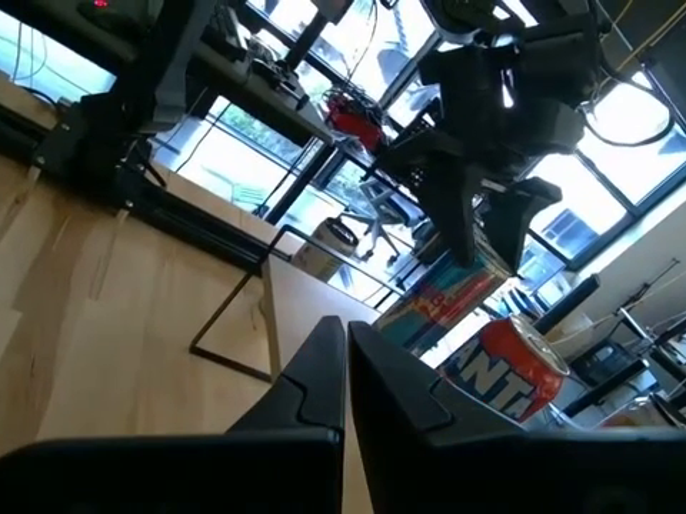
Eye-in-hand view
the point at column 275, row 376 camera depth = 32.2 centimeters
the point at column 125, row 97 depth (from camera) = 50.5 centimeters
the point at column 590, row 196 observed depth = 431.8 centimeters
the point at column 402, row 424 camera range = 6.4 centimeters
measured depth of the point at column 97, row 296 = 45.3 centimeters
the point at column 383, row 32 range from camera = 332.5 centimeters
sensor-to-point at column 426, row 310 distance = 41.0 centimeters
